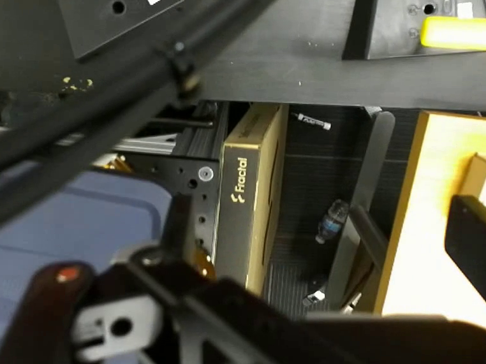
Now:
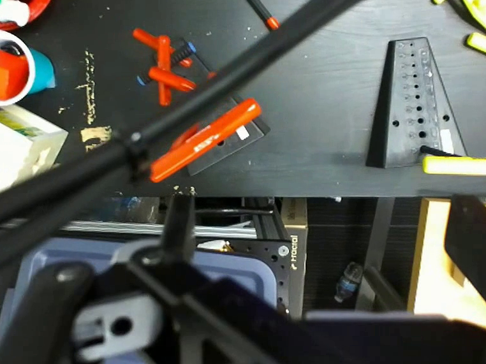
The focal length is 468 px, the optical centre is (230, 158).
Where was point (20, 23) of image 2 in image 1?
out of view
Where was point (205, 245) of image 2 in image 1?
[95, 161]
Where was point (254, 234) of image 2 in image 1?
[170, 149]
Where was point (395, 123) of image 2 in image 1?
out of view
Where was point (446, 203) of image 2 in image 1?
[455, 120]
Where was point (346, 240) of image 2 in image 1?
[333, 174]
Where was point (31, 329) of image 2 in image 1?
on the gripper
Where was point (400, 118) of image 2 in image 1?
out of view
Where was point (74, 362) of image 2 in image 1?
on the gripper
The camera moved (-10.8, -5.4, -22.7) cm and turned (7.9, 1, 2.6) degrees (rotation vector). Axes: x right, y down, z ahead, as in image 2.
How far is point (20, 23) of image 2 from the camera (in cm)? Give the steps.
Same point in image 1: out of view, so can't triangulate
Depth ~ 65.6 cm
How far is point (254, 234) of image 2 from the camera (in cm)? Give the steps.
Same point in image 1: (170, 149)
Lens distortion: small
With the camera's turn undone = (170, 149) rotated by (-7.9, -1, -2.6) degrees = (162, 217)
Disparity in x = 162 - 254 = -92 px
Pixels from centre = 162 - 230 = -68 px
Depth = (focal length * move right - pixels from centre * move ahead) / disparity = (468 * (-10.8) - (-68) * (-22.7)) / (-92) = (-5054.4 - 1543.6) / (-92) = -6598 / (-92) = 71.7 cm
